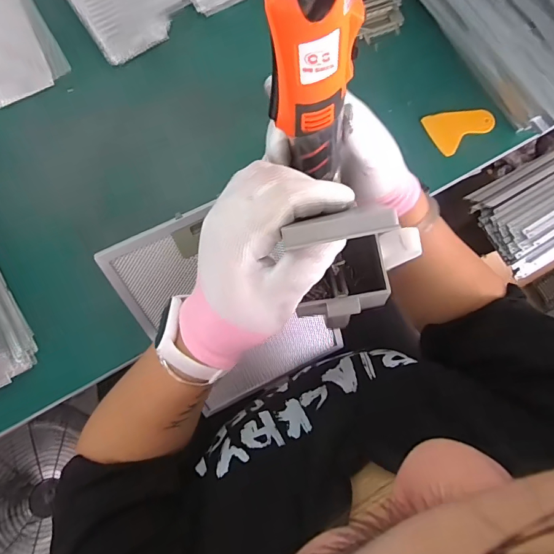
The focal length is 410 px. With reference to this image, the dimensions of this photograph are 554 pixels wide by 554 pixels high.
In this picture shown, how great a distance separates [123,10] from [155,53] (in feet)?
0.241

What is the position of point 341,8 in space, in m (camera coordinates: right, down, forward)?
(0.028, -0.116, 0.176)

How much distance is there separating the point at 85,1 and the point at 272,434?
0.687 meters

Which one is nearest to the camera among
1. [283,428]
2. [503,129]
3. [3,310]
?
[283,428]

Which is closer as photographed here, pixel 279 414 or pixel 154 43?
pixel 279 414

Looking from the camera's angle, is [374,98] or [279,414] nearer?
[279,414]

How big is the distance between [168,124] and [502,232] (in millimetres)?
606

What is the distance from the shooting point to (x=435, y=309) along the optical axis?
0.438 m

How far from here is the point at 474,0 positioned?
1.846 feet

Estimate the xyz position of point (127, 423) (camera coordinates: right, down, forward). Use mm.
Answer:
(-124, 122, 338)

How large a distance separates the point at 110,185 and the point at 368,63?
46.1cm

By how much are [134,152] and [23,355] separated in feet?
1.118

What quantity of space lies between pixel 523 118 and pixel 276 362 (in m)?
0.514

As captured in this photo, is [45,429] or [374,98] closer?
[374,98]

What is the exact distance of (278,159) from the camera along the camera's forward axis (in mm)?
282

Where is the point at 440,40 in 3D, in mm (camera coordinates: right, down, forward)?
(259, -375, 646)

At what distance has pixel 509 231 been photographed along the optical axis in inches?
28.24

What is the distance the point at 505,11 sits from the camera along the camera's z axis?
53.5 cm

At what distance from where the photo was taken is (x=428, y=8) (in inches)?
25.11

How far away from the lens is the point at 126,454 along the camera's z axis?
340 millimetres

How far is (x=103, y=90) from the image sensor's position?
639 millimetres

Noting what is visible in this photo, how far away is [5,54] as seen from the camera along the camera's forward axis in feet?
2.114

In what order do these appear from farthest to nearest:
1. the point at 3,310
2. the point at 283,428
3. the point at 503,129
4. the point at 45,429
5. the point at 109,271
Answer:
the point at 45,429, the point at 503,129, the point at 3,310, the point at 109,271, the point at 283,428
